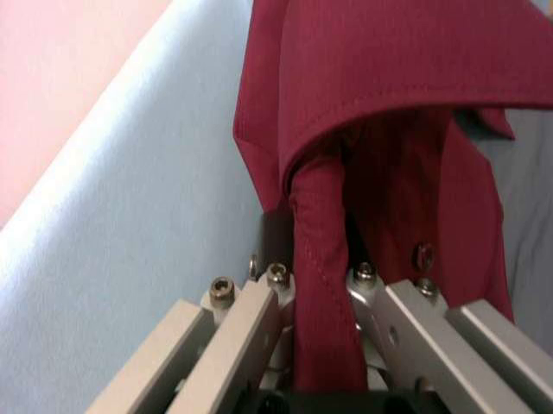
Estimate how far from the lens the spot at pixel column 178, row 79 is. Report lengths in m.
about 0.550 m
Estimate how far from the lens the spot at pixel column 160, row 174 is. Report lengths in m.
about 0.501 m
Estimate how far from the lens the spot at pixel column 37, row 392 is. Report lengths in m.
about 0.336 m
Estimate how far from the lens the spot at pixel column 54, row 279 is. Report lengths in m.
about 0.364 m
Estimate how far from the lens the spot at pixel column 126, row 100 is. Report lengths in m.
about 0.481 m
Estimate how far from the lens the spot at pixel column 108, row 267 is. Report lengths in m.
about 0.417 m
